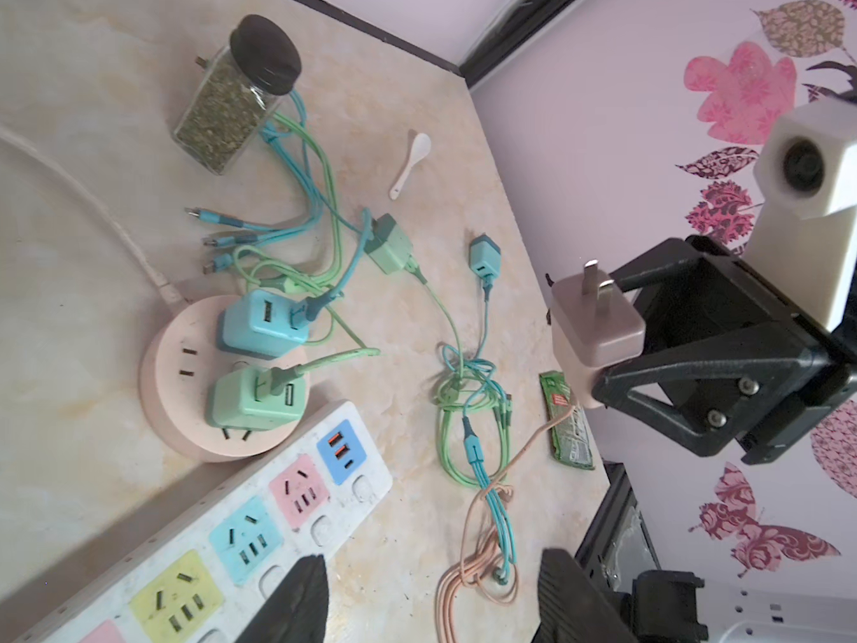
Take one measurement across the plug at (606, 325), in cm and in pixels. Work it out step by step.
Actual span ~ 3.8 cm
Edges: (556, 357), (634, 308)
Apparent span = sqrt((634 - 556)**2 + (357 - 308)**2) = 92 px
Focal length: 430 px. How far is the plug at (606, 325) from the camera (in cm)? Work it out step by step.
Distance = focal length * actual span / apparent span = 430 * 3.8 / 92 = 17.8 cm
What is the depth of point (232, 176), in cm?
34.7
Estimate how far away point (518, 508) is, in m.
0.516
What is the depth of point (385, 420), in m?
0.397
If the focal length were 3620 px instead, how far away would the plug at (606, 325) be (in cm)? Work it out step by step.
Distance = focal length * actual span / apparent span = 3620 * 3.8 / 92 = 149.5 cm
